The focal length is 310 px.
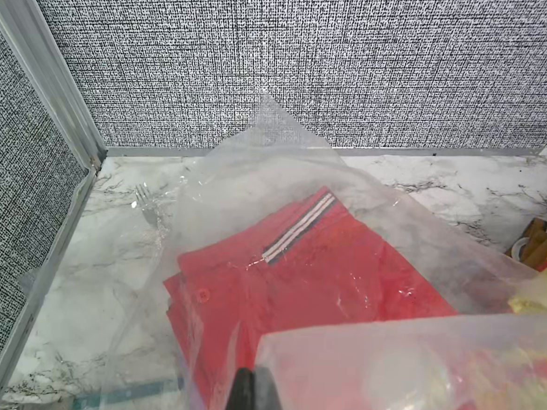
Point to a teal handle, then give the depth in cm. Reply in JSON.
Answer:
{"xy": [127, 393], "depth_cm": 31.8}

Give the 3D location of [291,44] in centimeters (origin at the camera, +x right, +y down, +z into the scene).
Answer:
(2.5, -22.0, 46.0)

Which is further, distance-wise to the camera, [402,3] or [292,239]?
[402,3]

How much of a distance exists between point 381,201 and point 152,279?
1.119 feet

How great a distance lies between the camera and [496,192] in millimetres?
508

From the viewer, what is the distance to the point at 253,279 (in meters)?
0.319

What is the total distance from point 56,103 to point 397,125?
564mm

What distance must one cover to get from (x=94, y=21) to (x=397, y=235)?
512 mm

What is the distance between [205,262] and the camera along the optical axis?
0.318 metres

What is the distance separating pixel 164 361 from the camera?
13.35 inches

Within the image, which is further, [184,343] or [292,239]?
[292,239]

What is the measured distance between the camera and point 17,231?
0.404 meters

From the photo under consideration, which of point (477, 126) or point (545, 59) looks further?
point (477, 126)

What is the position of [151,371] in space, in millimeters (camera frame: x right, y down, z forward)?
(-135, 172, 332)

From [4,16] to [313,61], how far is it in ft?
1.381

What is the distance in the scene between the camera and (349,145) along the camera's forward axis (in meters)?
0.579

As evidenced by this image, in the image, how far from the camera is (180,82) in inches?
19.26

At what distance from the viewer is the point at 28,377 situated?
0.317 meters
